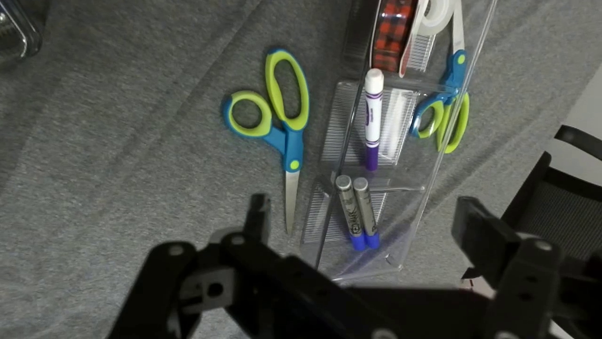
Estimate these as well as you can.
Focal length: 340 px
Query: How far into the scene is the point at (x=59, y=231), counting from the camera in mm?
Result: The point at (x=59, y=231) appears at a camera distance of 300 millimetres.
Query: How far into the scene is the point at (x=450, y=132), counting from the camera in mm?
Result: The camera sees the point at (x=450, y=132) at a depth of 436 millimetres.
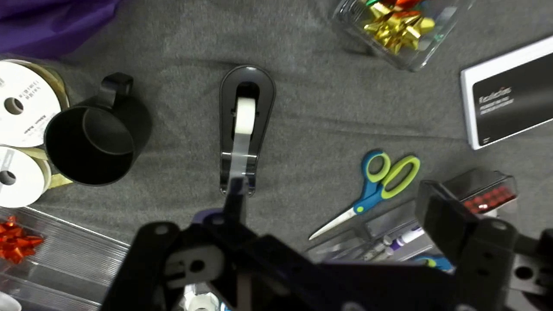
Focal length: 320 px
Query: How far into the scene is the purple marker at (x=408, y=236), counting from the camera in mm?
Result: The purple marker at (x=408, y=236) appears at a camera distance of 491 millimetres.
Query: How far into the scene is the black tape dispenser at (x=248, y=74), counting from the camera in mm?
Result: The camera sees the black tape dispenser at (x=248, y=74) at a depth of 349 millimetres.
